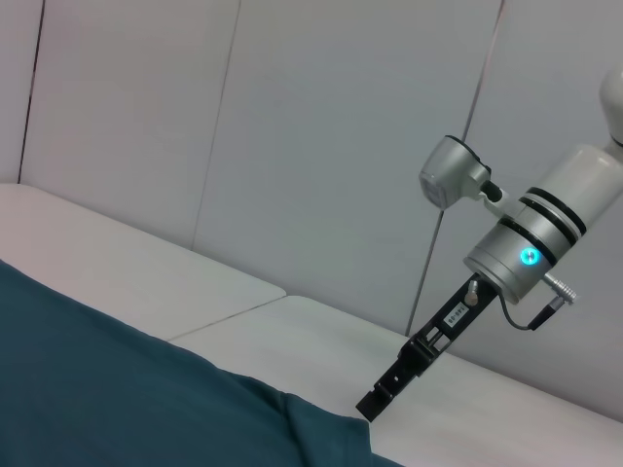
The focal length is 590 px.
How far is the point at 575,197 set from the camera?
47.5 centimetres

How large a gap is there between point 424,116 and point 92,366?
51.9 cm

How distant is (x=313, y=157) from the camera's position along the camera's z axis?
87.2cm

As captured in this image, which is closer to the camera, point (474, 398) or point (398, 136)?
point (474, 398)

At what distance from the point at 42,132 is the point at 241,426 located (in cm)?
80.1

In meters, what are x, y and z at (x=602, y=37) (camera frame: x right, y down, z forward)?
(0.348, -0.234, 0.701)

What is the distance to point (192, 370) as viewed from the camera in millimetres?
565

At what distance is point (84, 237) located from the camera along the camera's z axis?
0.893m

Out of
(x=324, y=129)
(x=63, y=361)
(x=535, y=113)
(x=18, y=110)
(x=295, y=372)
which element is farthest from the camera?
(x=18, y=110)

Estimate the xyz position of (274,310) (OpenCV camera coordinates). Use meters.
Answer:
(-0.042, 0.099, 0.791)

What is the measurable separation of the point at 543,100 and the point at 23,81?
0.857 meters

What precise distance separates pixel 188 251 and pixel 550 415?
576 mm

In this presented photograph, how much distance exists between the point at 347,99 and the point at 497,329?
37.6cm

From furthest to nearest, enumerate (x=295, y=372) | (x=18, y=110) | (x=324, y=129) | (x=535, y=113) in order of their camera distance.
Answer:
(x=18, y=110), (x=324, y=129), (x=535, y=113), (x=295, y=372)

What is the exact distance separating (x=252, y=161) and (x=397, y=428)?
1.613 ft

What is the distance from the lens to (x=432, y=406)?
2.068 ft

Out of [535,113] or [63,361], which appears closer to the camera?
[63,361]

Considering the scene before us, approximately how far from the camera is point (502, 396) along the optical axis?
27.76 inches

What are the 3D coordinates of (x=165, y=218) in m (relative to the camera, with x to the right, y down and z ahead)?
(-0.233, -0.031, 0.996)

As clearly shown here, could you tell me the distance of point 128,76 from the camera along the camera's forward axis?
0.996 m

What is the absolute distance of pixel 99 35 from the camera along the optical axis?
3.316 ft

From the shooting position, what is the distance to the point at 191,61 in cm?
94.5

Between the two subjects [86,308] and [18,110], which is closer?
[86,308]
